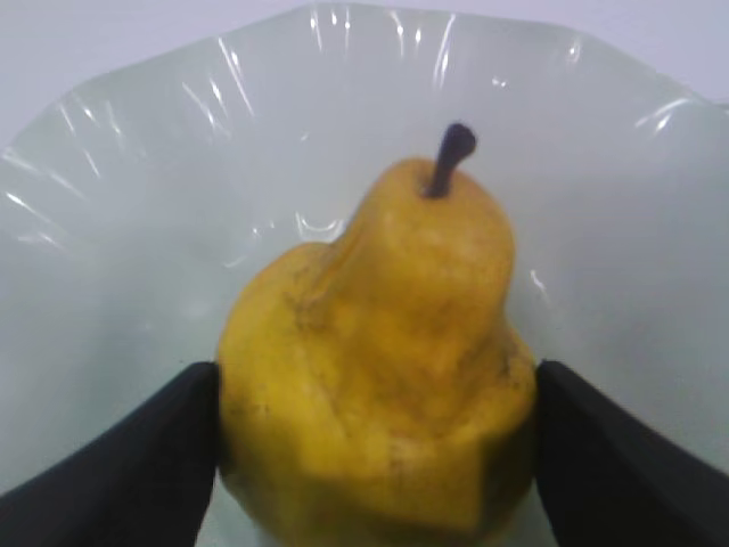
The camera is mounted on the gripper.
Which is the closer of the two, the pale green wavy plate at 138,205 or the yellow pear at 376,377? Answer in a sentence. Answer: Comparing how far the pale green wavy plate at 138,205 and the yellow pear at 376,377 are from the camera, the nearer is the yellow pear.
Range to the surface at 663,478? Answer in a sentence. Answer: The surface at 663,478 is at a depth of 76 millimetres.
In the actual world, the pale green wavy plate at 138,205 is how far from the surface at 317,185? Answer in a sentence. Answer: The distance of the pale green wavy plate at 138,205 from the surface at 317,185 is about 54 millimetres.
